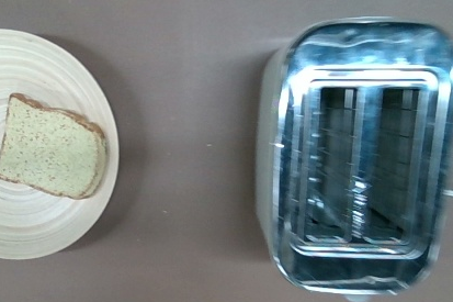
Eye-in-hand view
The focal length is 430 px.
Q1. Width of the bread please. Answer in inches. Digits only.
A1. 5.7

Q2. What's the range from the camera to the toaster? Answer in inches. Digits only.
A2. 14.6

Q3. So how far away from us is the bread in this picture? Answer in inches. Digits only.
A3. 21.7

